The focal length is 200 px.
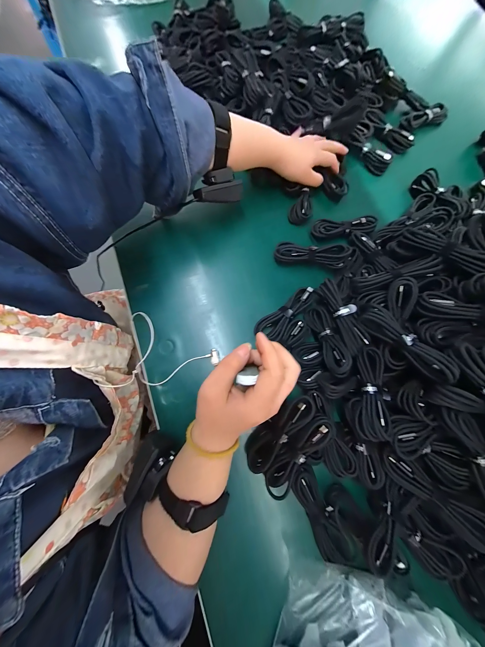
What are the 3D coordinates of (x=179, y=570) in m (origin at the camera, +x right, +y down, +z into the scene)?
(-0.061, 0.237, 0.196)

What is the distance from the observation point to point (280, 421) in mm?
263

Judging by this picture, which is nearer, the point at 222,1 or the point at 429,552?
the point at 429,552

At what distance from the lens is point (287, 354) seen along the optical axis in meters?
0.189

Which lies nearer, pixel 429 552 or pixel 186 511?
pixel 186 511

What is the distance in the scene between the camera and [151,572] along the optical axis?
7.64 inches

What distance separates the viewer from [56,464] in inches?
6.50

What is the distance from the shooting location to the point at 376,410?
0.775ft

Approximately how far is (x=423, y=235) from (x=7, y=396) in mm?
468

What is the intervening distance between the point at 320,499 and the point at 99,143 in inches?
17.83

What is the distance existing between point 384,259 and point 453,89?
6.068ft

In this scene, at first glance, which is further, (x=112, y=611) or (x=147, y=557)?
(x=147, y=557)

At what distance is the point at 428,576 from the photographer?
0.253 m

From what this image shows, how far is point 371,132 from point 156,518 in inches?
27.62

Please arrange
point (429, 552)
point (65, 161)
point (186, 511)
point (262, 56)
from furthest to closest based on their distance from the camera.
point (262, 56) > point (429, 552) > point (186, 511) > point (65, 161)

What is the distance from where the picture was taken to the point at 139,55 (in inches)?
6.97

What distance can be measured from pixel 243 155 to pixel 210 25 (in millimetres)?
383

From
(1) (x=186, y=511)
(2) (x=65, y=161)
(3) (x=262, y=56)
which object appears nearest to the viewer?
(2) (x=65, y=161)

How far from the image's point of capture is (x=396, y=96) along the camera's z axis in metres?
0.419

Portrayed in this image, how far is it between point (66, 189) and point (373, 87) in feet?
2.010

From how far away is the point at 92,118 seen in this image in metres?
0.177

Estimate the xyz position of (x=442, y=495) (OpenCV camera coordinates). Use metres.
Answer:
(0.217, 0.187, 0.222)

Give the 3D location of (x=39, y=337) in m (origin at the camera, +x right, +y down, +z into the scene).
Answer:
(-0.168, 0.012, 0.169)
